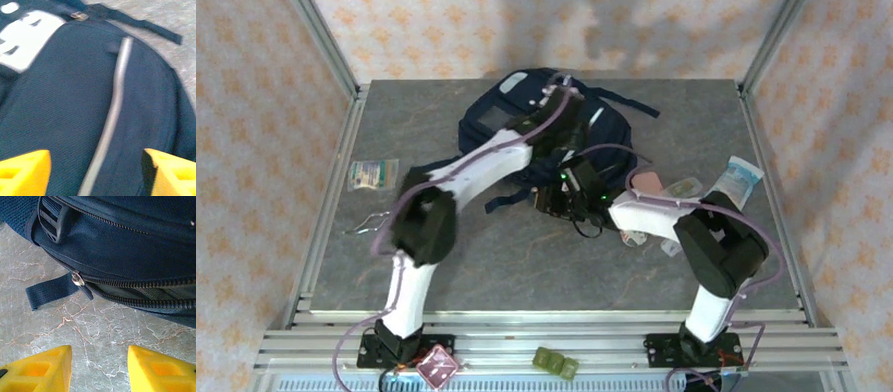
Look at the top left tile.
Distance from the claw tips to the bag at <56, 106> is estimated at 0.101m.
